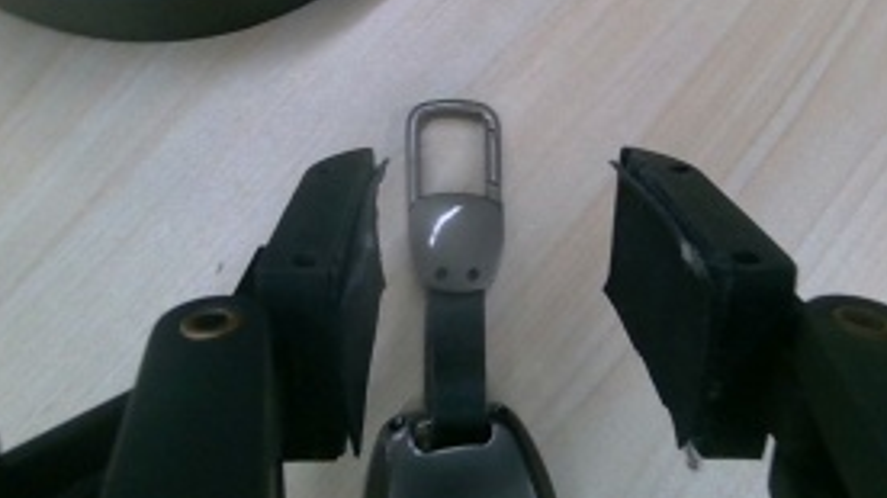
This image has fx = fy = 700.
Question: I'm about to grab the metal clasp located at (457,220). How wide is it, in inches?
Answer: Approximately 0.8 inches.

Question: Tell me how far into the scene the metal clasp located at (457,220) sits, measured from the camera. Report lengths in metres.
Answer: 0.148 metres or so.

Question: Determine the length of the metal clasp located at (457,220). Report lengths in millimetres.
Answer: Looks like 43 millimetres.

